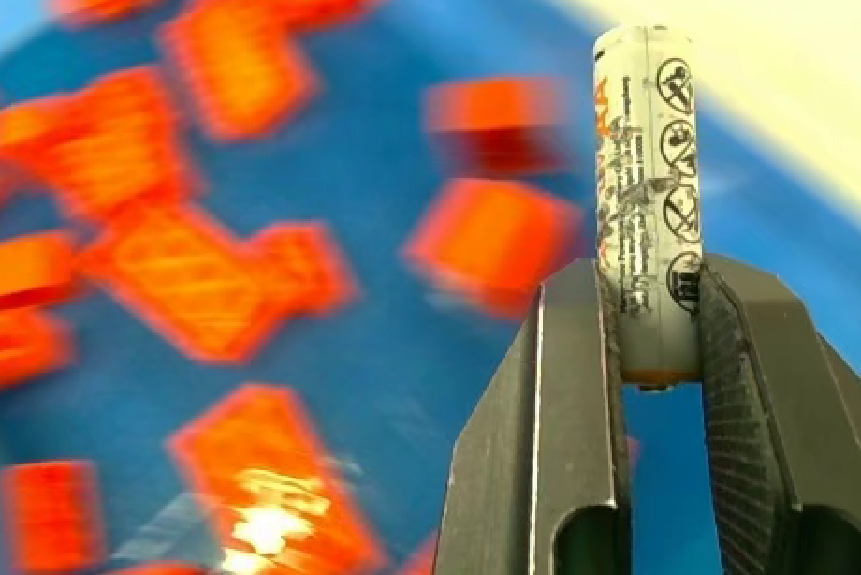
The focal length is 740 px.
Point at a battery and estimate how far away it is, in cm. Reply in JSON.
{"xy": [648, 176], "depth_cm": 9.8}
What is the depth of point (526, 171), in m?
0.220
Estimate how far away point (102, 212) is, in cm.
23.4
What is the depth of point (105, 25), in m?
0.271
